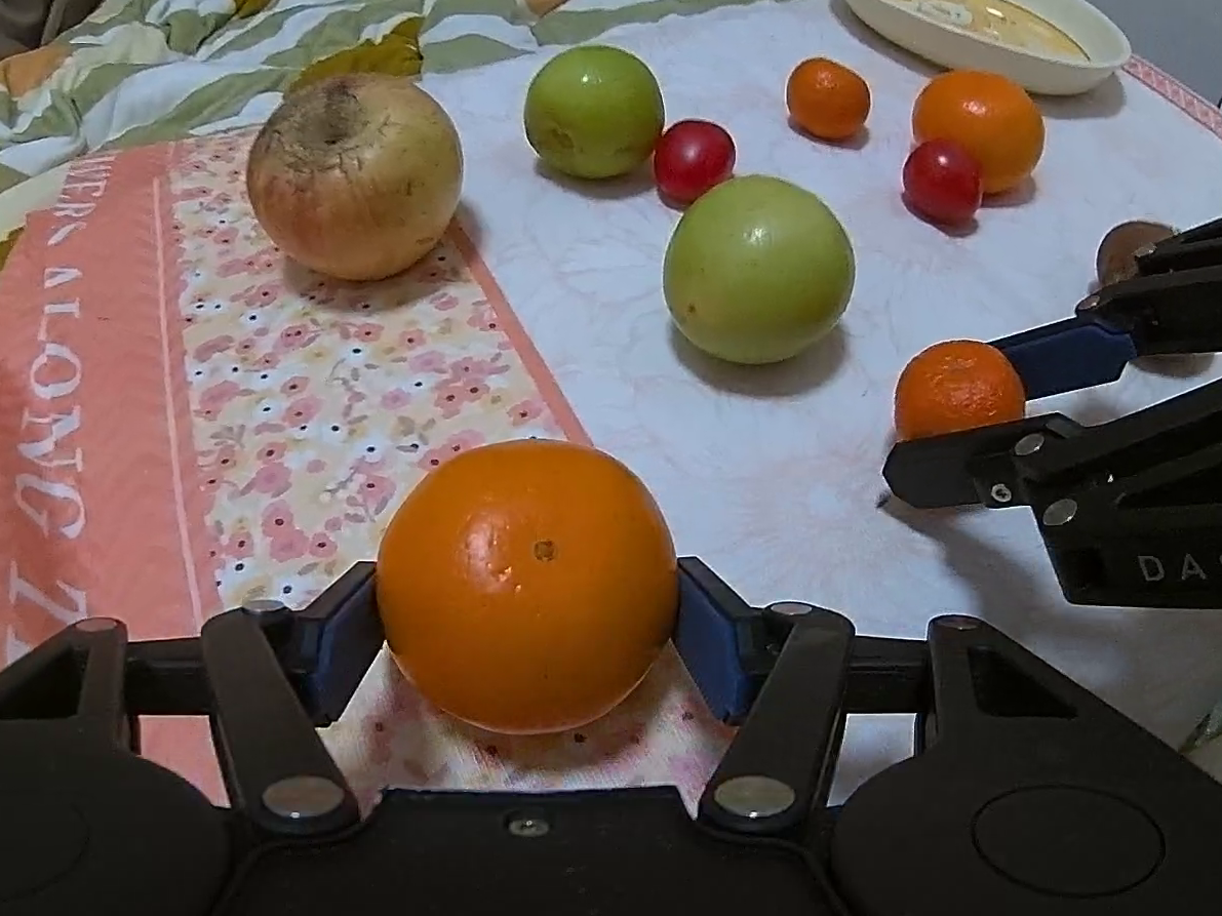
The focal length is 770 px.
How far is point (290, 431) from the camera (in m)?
0.220
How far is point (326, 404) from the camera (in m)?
0.225
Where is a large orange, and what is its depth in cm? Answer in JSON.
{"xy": [526, 569], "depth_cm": 12.7}
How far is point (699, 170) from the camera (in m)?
0.263
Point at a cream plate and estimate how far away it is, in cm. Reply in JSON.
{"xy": [953, 5], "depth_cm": 39.9}
